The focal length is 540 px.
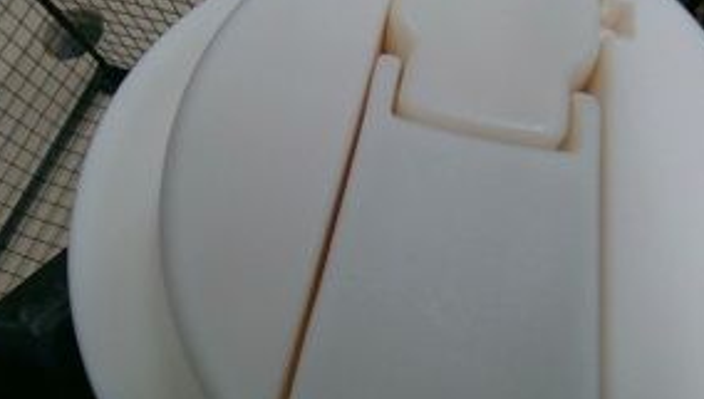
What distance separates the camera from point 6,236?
36.6cm

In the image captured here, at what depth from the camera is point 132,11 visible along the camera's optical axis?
429mm

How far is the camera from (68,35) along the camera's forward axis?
423 millimetres

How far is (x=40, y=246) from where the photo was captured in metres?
0.364

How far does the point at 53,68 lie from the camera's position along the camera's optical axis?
41.6 cm

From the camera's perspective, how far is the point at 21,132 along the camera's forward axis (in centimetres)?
39.9

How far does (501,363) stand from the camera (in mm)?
50

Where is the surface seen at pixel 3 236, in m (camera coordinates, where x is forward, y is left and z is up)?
(0.366, 0.234, -0.025)

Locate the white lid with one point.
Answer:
(467,199)

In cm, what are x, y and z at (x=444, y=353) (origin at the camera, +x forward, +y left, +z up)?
(5.0, -0.9, -1.4)

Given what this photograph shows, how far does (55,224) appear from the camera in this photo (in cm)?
36.8
